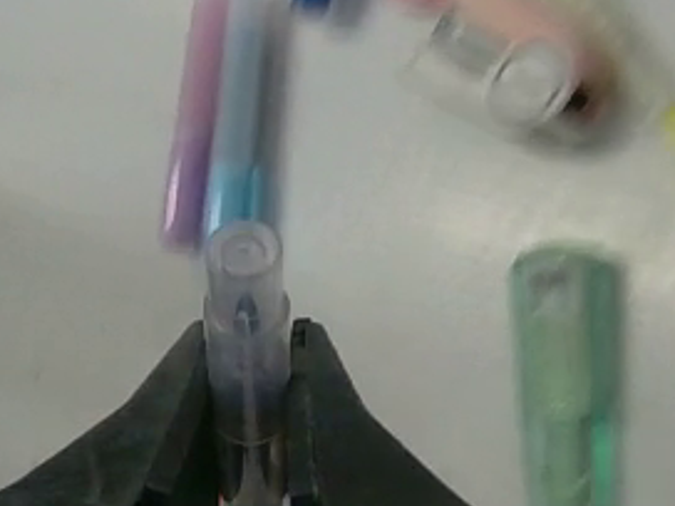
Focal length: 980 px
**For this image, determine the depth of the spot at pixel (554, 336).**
10.6 in.

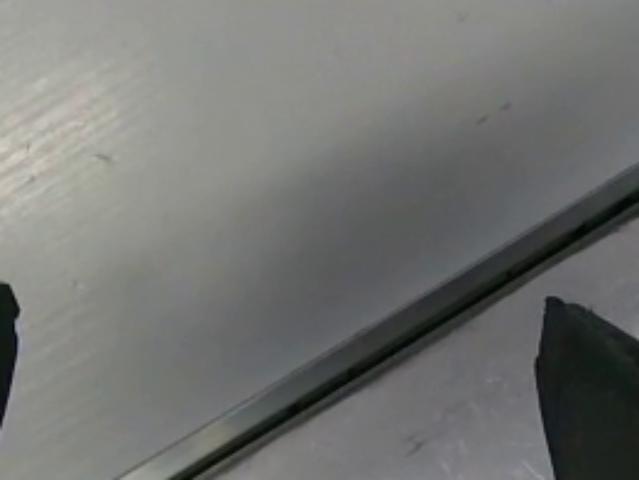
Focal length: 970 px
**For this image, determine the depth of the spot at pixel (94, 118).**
9.9 in.

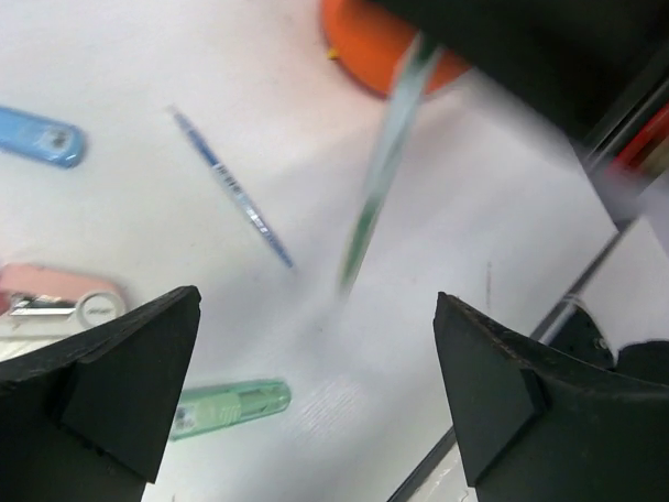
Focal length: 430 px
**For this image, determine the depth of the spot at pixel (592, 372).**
3.2 in.

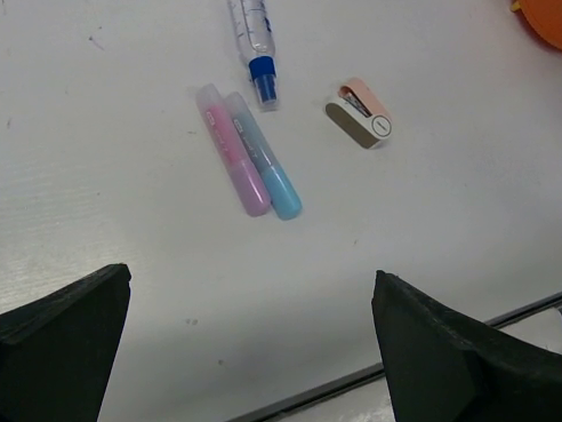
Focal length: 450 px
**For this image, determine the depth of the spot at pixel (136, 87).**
15.0 in.

